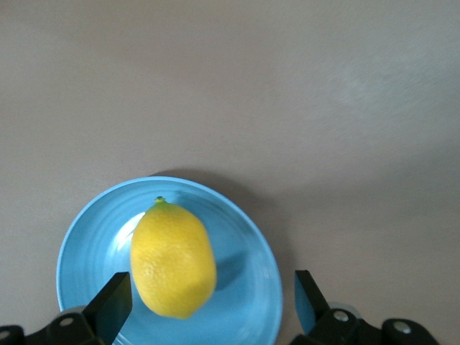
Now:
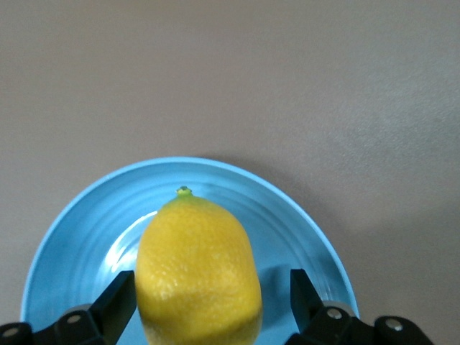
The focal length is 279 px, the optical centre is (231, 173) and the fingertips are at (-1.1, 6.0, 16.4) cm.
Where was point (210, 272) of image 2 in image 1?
[176, 256]
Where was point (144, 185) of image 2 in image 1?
[133, 195]
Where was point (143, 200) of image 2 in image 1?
[134, 205]
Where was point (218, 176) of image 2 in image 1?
[185, 186]
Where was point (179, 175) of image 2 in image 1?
[157, 186]
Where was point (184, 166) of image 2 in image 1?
[160, 181]
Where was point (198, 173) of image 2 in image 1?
[170, 185]
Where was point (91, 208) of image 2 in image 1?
[97, 210]
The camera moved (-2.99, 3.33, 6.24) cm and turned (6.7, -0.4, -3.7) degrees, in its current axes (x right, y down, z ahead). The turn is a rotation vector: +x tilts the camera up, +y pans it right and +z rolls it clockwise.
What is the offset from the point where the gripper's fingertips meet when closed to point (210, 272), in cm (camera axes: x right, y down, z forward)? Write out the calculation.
In image 1: (176, 256)
Lens distortion: small
With the camera's turn undone = (176, 256) rotated by (-6.7, 0.4, 3.7) degrees = (169, 289)
Disparity in x = 169 − 210 = -41 px
Pixels from centre = 169 − 231 = -62 px
Depth = (focal length × move right − pixels from centre × move ahead) ÷ disparity = (279 × (-2.99) − (-62) × 6.24) ÷ (-41) = (-834.21 − (-386.88)) ÷ (-41) = -447.33 ÷ (-41) = 10.9 cm
Right of the camera = (x − centre x) × depth ÷ focal length = (210 − 231) × 10.9 ÷ 279 = -0.8 cm
Down from the camera = (y − centre y) × depth ÷ focal length = (272 − 173) × 10.9 ÷ 279 = 3.9 cm
Offset = (right, down, depth) − fingertips = (-0.8, 3.9, 10.9) − (-1.1, 6.0, 16.4) = (0.3, -2.1, -5.5) cm
Between the fingers? no
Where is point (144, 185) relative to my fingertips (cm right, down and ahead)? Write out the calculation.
In image 1: (133, 195)
Lens distortion: small
With the camera's turn undone = (133, 195) rotated by (-6.7, 0.4, 3.7) degrees = (131, 222)
Disparity in y = 222 − 185 = 37 px
Pixels from centre = 222 − 173 = 49 px
Depth = (focal length × move down − pixels from centre × move ahead) ÷ disparity = (279 × 3.33 − 49 × 6.24) ÷ 37 = (929.07 − 305.76) ÷ 37 = 623.31 ÷ 37 = 16.8 cm
Right of the camera = (x − centre x) × depth ÷ focal length = (144 − 231) × 16.8 ÷ 279 = -5.2 cm
Down from the camera = (y − centre y) × depth ÷ focal length = (185 − 173) × 16.8 ÷ 279 = 0.7 cm
Offset = (right, down, depth) − fingertips = (-5.2, 0.7, 16.8) − (-1.1, 6.0, 16.4) = (-4.1, -5.3, 0.4) cm
Between the fingers? no
